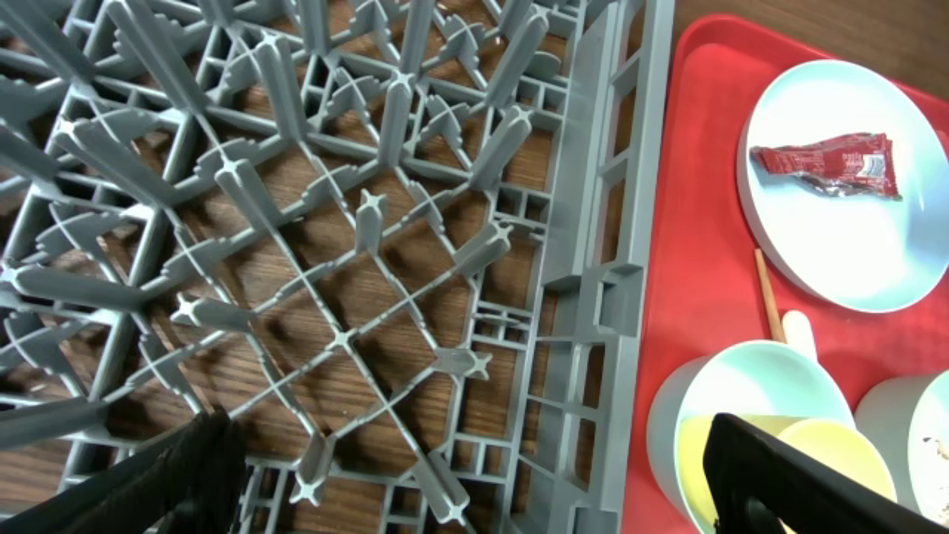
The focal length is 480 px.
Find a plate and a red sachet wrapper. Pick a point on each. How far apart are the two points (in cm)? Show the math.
Plate: pixel (857, 246), depth ≈ 34.8 cm
Red sachet wrapper: pixel (845, 163), depth ≈ 33.9 cm
Difference across the image ≈ 6.1 cm
Depth difference = 34.8 - 33.9 = 0.9 cm
Straight-line distance = √(difference across the image² + depth difference²) = √(6.1² + 0.9²) = 6.2 cm
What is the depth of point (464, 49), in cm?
27.9
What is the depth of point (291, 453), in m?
0.240
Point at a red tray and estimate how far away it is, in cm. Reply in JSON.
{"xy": [733, 54], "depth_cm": 35.3}
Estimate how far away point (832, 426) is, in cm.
21.8
